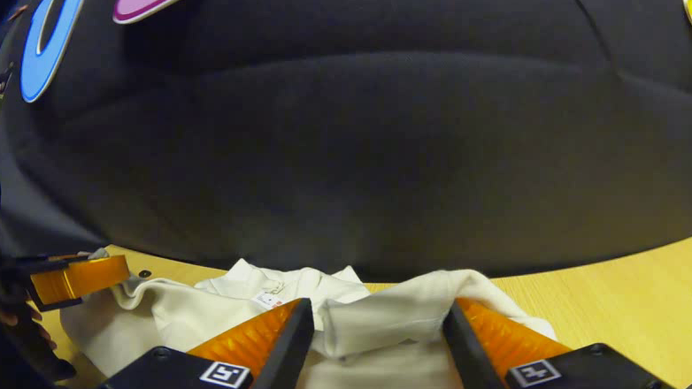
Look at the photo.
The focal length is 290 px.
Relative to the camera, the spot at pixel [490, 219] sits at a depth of 21 cm.
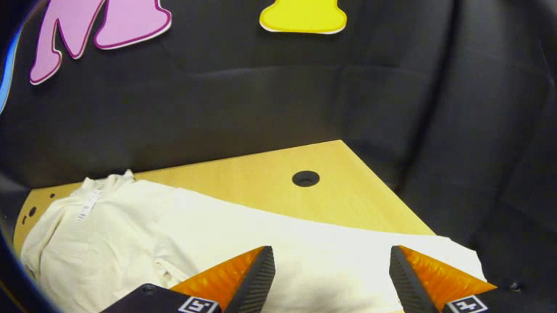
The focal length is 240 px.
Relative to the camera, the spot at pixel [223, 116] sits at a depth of 46 cm.
